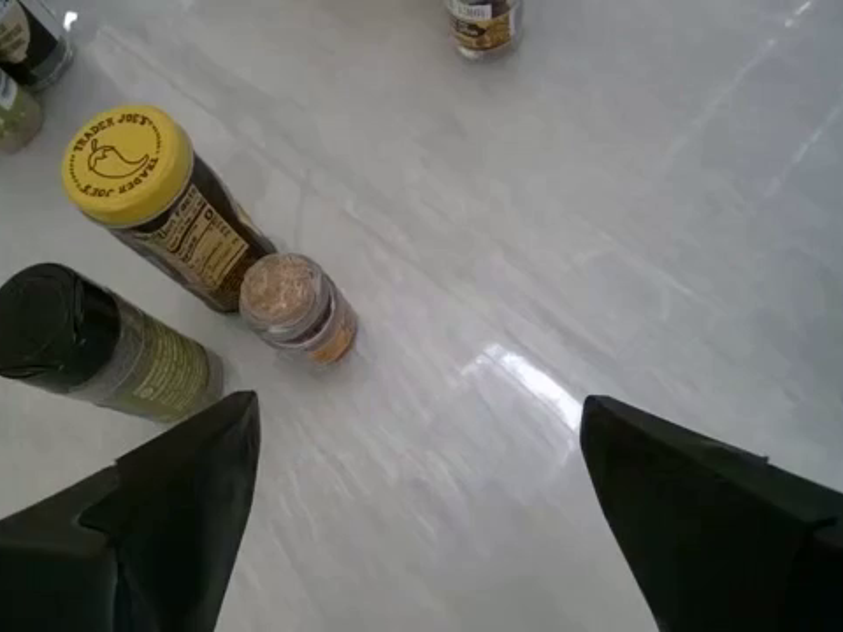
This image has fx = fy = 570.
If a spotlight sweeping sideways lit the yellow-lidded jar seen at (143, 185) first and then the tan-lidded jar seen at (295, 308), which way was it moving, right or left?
right
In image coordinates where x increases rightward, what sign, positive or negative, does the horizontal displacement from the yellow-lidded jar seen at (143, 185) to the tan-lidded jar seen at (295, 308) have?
positive
